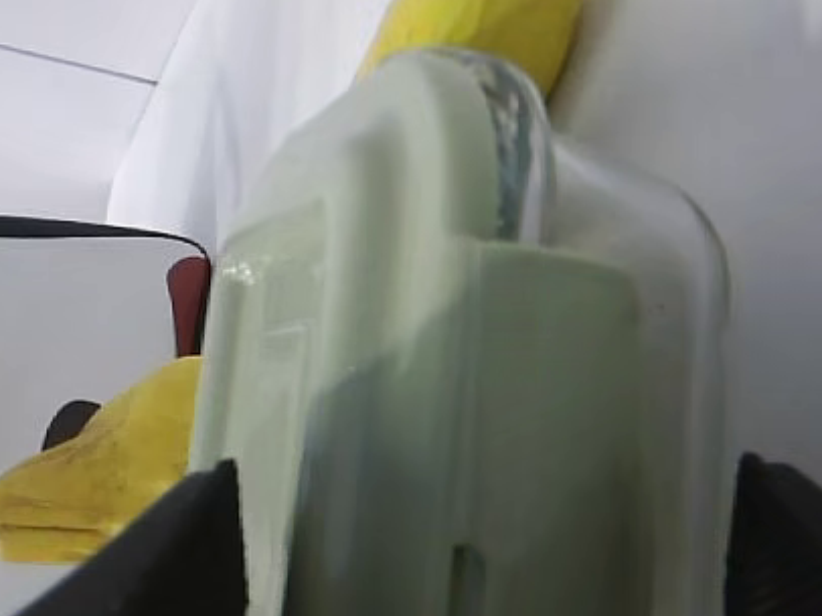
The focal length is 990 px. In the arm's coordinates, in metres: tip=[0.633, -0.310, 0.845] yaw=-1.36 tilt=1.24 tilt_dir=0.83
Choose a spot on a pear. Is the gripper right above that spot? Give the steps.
Pear: pixel (65, 501)
Going straight down, the gripper lands at: (480, 521)
Error right in the picture: about -0.195 m
Error up in the picture: about 0.048 m
Picture right, in the arm's axes = (cos(yaw), sin(yaw)) = (cos(-1.36), sin(-1.36)) = (0.209, -0.978)
Picture up, in the arm's axes = (-sin(yaw), cos(yaw)) = (0.978, 0.209)
Move = error right * picture right + error up * picture up = -0.195 * (0.209, -0.978) + 0.048 * (0.978, 0.209) = (0.006, 0.201) m
Goal = tip + move = (0.633, -0.310) + (0.006, 0.201) = (0.639, -0.109) m
Distance to move = sqrt(0.006^2 + 0.201^2) = 0.201 m
Lined up (within 0.02 m)? 0.201 >= 0.02, so no
